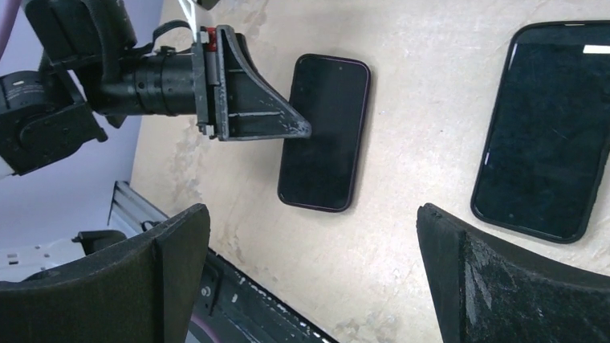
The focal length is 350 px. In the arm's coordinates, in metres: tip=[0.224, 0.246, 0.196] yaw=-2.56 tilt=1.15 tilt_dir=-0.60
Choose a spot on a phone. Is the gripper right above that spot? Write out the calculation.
Phone: at (569, 64)
Going straight down, the gripper lands at: (458, 211)
Gap right in the image: about 0.084 m
Gap up in the image: about 0.100 m
Image right, in the arm's axes = (cos(yaw), sin(yaw)) = (cos(-2.56), sin(-2.56)) = (-0.836, -0.549)
Image up, in the arm's axes = (-sin(yaw), cos(yaw)) = (0.549, -0.836)
Move = gap right * image right + gap up * image up = 0.084 * (-0.836, -0.549) + 0.100 * (0.549, -0.836) = (-0.015, -0.130) m
Goal = tip + move = (0.224, 0.246) + (-0.015, -0.130) = (0.209, 0.116) m
Length of the move = sqrt((-0.015)^2 + (-0.130)^2) = 0.131 m
Lined up (within 0.02 m)? 0.131 >= 0.02, so no
